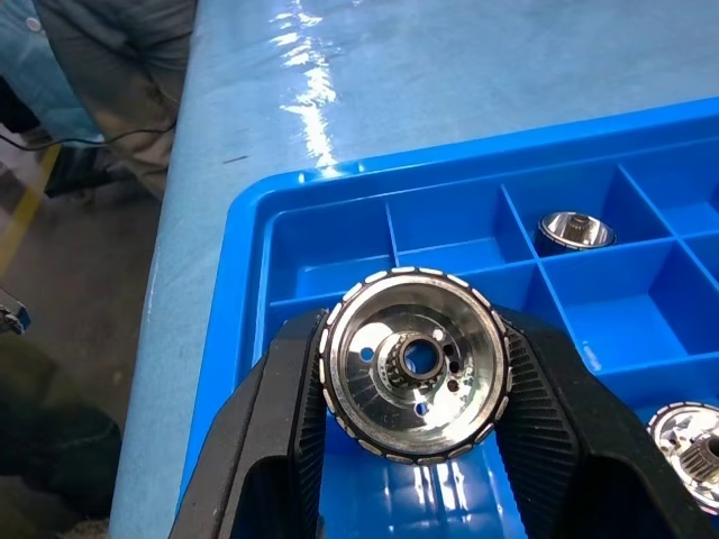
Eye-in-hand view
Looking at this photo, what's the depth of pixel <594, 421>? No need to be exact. 6 cm
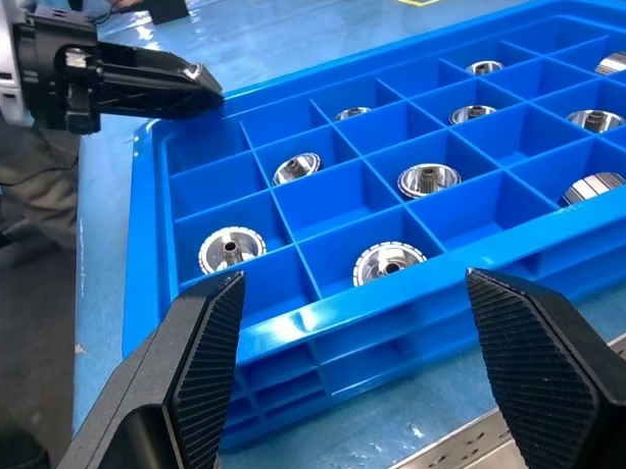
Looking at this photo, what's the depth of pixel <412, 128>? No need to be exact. 27 cm
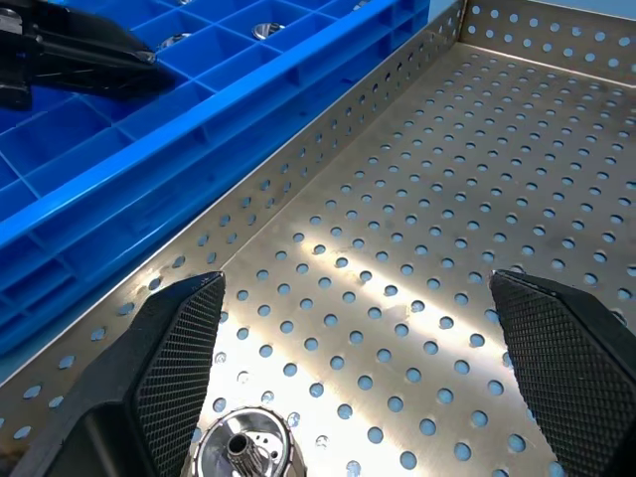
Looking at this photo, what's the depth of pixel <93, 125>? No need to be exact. 28 cm
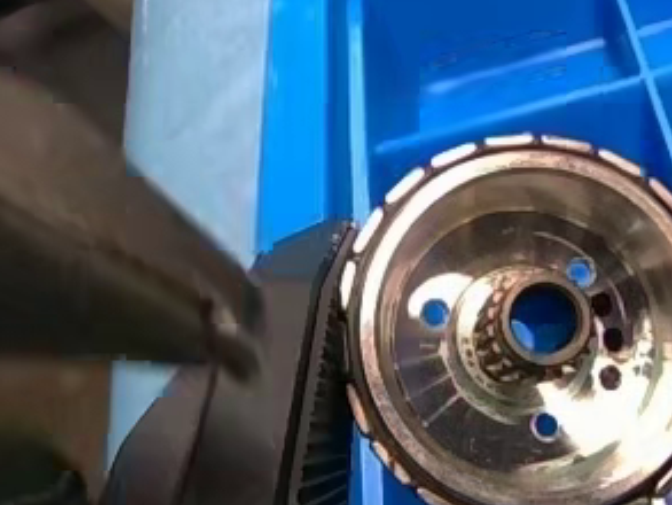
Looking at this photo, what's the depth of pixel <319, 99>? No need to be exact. 18 cm
